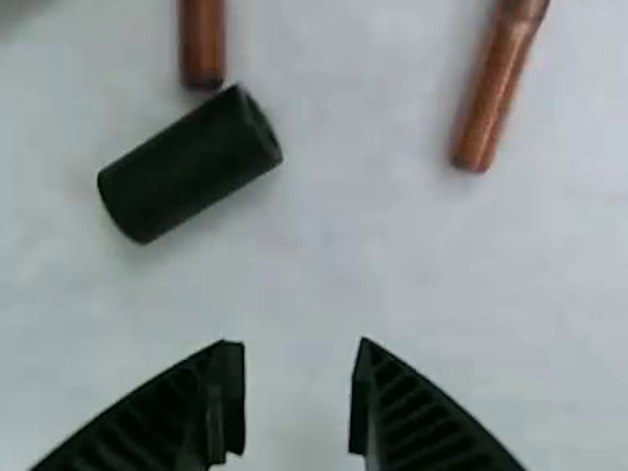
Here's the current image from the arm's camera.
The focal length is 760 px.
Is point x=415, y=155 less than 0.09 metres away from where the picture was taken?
no

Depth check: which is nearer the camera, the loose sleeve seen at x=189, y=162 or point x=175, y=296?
the loose sleeve seen at x=189, y=162

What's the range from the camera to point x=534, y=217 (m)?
approx. 0.167 metres

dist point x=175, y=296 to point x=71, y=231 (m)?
approx. 0.028 metres

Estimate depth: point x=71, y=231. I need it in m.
approx. 0.172 metres

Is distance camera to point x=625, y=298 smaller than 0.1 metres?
no

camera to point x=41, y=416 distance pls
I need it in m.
approx. 0.184 metres

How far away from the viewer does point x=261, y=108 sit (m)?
approx. 0.163 metres

